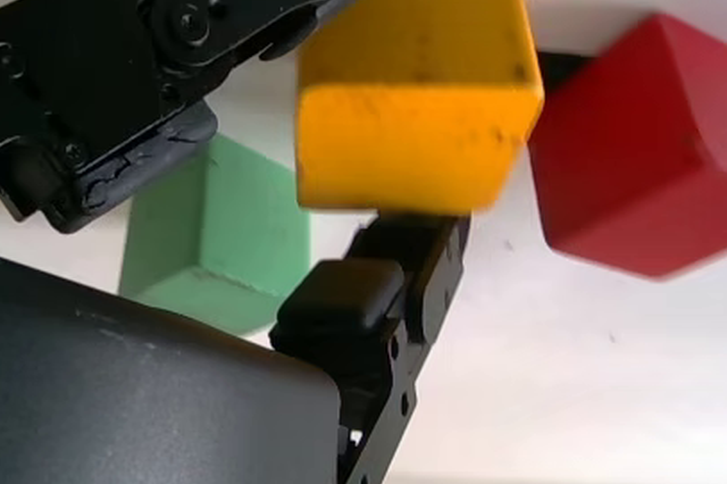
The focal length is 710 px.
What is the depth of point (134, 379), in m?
0.068
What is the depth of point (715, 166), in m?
0.150
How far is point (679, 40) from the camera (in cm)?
17.2
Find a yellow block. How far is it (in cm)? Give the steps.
Pixel: (418, 66)
Edge pixels: (299, 62), (540, 71)
Size in the image = √((540 − 299)² + (71 − 62)²) = 241 px
Physical size ≈ 4.8 cm
Distance from the camera = focal length × physical size ÷ size in the image = 710 × 4.8 ÷ 241 = 14.1 cm
